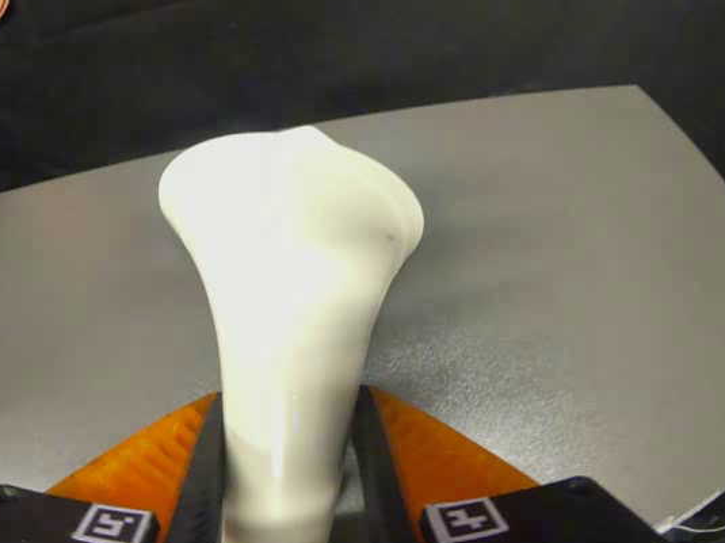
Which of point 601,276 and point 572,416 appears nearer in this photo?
point 572,416

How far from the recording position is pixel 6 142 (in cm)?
61.2

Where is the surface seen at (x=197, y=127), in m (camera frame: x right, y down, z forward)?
(-0.305, -0.305, 0.731)

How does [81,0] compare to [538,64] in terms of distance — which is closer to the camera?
[81,0]

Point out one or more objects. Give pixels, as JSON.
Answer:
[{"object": "white garment steamer", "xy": [282, 314]}]

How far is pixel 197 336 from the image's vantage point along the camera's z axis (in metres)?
0.182

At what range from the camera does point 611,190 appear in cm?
21.2

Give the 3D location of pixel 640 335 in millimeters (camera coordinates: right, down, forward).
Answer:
(128, 38, 167)

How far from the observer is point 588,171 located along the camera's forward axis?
220mm

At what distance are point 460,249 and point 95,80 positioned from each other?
70.6cm

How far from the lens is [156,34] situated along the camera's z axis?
0.530m

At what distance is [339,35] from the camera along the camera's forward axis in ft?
2.066

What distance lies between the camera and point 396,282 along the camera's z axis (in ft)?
0.619

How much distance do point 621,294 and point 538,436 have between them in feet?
0.276

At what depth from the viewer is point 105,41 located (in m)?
0.505

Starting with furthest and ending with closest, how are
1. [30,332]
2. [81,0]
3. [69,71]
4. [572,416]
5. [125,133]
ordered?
[125,133]
[69,71]
[81,0]
[30,332]
[572,416]

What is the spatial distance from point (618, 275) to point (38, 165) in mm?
967

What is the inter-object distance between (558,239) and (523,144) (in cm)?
7.5
